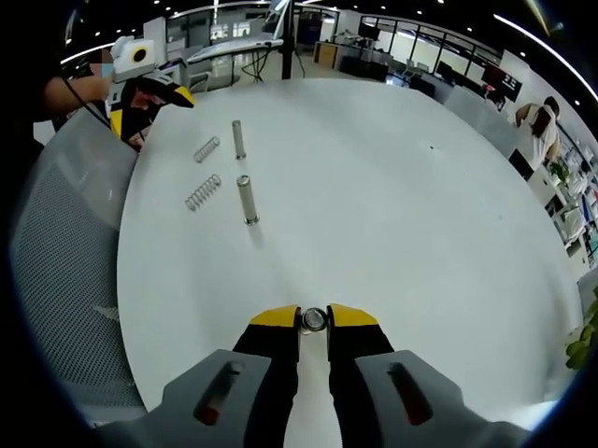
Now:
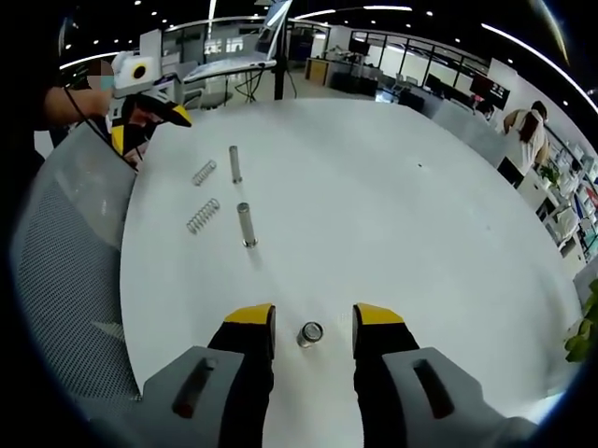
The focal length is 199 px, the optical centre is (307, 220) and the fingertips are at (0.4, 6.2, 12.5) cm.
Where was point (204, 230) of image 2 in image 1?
[204, 206]
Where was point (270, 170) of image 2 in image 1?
[275, 146]
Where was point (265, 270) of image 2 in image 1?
[267, 248]
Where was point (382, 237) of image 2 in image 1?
[391, 219]
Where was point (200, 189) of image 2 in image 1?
[201, 165]
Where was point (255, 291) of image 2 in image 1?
[257, 271]
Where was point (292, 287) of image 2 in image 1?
[296, 268]
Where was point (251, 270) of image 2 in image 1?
[252, 248]
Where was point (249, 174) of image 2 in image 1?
[252, 149]
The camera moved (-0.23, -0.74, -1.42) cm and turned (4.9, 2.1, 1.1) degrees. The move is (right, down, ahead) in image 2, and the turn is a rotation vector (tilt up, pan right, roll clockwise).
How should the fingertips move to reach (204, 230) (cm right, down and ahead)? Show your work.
Match in image 1: (204, 206)
Lens distortion: small
Without the rotation = (204, 206) rotated by (-4.9, -2.1, -1.1) degrees = (195, 225)
Parallax in x = 195 − 204 = -9 px, too small to triangulate
Depth by eye ≈ 22.1 cm
Right of the camera ≈ -12.6 cm
Down from the camera ≈ 1.1 cm
Offset = (right, down, depth) − fingertips = (-12.6, 1.1, 22.1) − (0.4, 6.2, 12.5) = (-13.0, -5.1, 9.6) cm
Between the fingers? no
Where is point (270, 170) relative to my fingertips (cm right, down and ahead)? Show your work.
Match in image 1: (275, 146)
Lens distortion: small
Without the rotation = (275, 146) rotated by (-4.9, -2.1, -1.1) degrees = (267, 165)
Parallax in y = 165 − 170 = -5 px, too small to triangulate
Depth by eye ≈ 31.4 cm
Right of the camera ≈ -6.1 cm
Down from the camera ≈ -8.3 cm
Offset = (right, down, depth) − fingertips = (-6.1, -8.3, 31.4) − (0.4, 6.2, 12.5) = (-6.5, -14.5, 18.9) cm
Between the fingers? no
